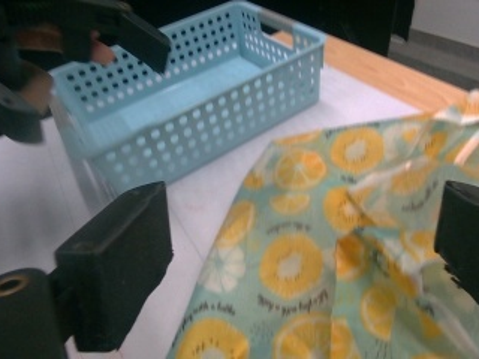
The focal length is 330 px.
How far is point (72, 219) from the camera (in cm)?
34.5
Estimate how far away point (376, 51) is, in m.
1.40
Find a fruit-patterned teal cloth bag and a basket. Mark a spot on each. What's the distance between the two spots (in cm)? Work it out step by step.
Fruit-patterned teal cloth bag: pixel (325, 284), depth ≈ 23.1 cm
Basket: pixel (129, 136), depth ≈ 29.4 cm
Offset in the image plane ≈ 20.2 cm
Depth offset = 29.4 - 23.1 = 6.3 cm
Distance = √(offset in the image plane² + depth offset²) = √(20.2² + 6.3²) = 21.2 cm
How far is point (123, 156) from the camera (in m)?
0.30
